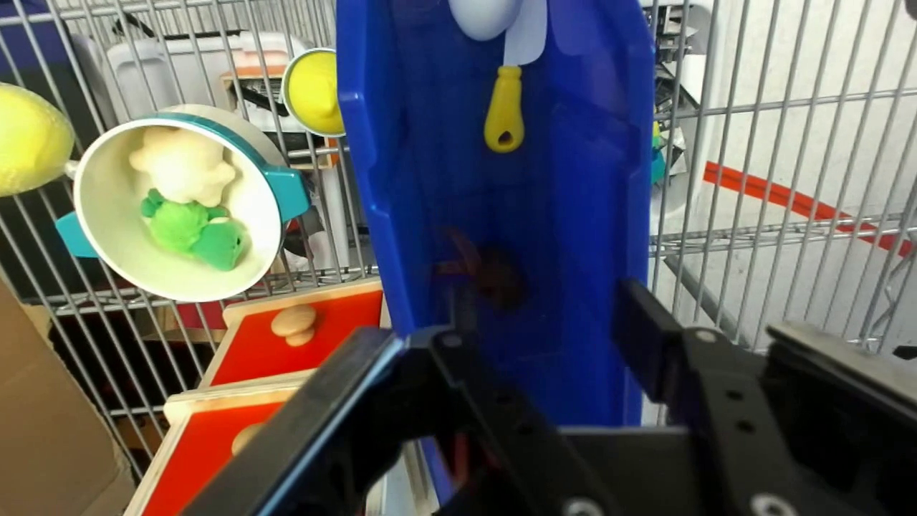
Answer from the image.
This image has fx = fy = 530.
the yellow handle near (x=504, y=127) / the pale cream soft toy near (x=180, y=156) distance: 21.3 cm
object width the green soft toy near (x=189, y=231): 3.7 cm
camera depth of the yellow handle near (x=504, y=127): 34.7 cm
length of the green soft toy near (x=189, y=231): 7.4 cm
